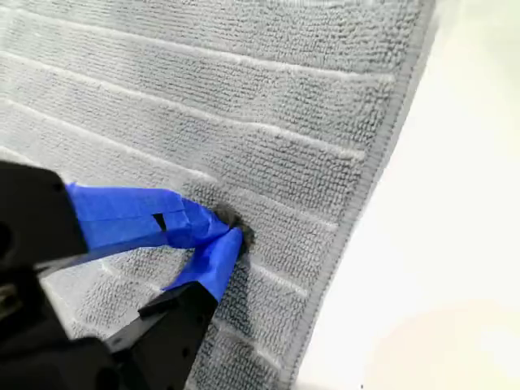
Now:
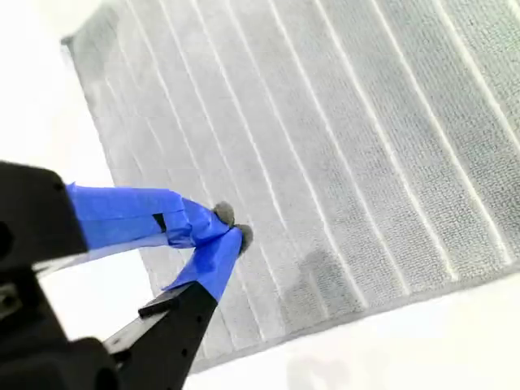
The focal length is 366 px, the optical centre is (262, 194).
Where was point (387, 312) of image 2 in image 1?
out of view
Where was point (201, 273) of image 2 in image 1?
on the gripper
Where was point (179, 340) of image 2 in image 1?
on the gripper
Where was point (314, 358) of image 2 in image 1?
out of view
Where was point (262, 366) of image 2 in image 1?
out of view
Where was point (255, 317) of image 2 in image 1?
out of view
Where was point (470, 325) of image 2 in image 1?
out of view
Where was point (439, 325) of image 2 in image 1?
out of view
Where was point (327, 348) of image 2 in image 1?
out of view
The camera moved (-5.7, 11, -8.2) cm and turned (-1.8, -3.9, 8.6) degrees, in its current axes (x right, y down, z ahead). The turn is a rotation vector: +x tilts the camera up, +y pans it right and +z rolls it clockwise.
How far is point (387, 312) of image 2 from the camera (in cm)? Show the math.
Match in image 1: out of view, so can't triangulate
Estimated depth: about 20.5 cm
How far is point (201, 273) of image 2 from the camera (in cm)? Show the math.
Match in image 1: it moves with the camera, so can't triangulate
Estimated depth: about 11.0 cm
